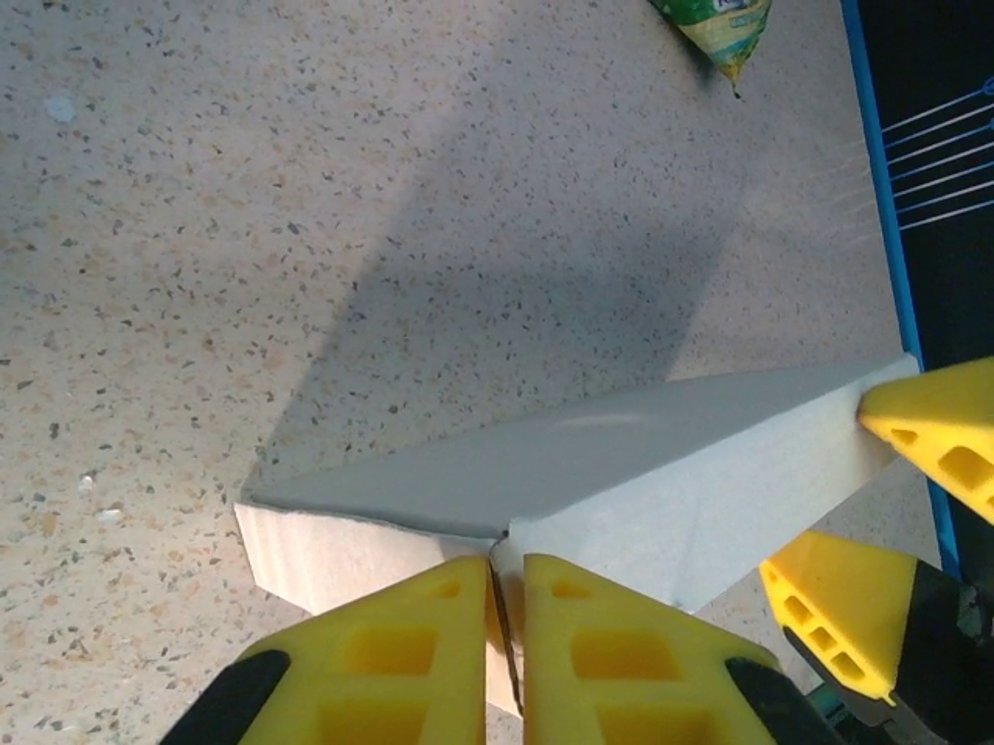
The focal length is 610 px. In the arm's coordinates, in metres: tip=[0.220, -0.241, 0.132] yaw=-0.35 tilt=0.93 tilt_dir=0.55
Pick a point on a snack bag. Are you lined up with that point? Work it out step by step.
Snack bag: pixel (722, 27)
Where the gripper would land, going straight down: (346, 562)
Gap right in the image: about 0.245 m
Gap up in the image: about 0.300 m
Image right, in the arm's axes = (cos(yaw), sin(yaw)) = (cos(-0.35), sin(-0.35)) = (0.939, -0.343)
Image up, in the arm's axes = (-sin(yaw), cos(yaw)) = (0.343, 0.939)
Move = gap right * image right + gap up * image up = 0.245 * (0.939, -0.343) + 0.300 * (0.343, 0.939) = (0.333, 0.198) m
Goal = tip + move = (0.220, -0.241) + (0.333, 0.198) = (0.553, -0.043) m
Length of the move = sqrt(0.333^2 + 0.198^2) = 0.387 m
Lined up (within 0.02 m)? 0.387 >= 0.02, so no
